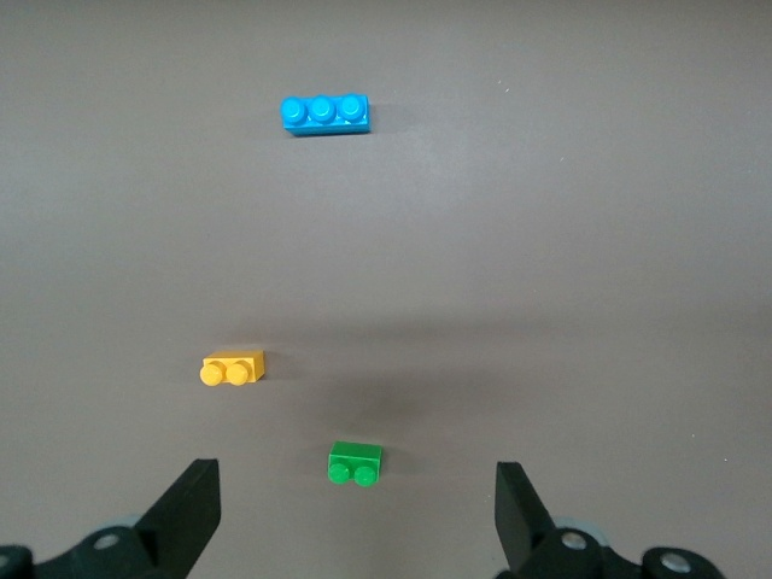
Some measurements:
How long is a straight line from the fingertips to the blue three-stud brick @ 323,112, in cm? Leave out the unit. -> 42.4
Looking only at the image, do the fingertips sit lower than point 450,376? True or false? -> True.
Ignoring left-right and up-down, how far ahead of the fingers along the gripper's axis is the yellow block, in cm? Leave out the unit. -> 37.9
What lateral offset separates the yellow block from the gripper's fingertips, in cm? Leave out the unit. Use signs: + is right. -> -17.5
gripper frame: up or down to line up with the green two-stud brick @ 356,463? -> down
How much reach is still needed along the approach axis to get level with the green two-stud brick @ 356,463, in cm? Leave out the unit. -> 38.9
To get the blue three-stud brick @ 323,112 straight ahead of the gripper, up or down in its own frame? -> up
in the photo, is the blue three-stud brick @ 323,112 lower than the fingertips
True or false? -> False.
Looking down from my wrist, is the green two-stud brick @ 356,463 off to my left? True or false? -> True.
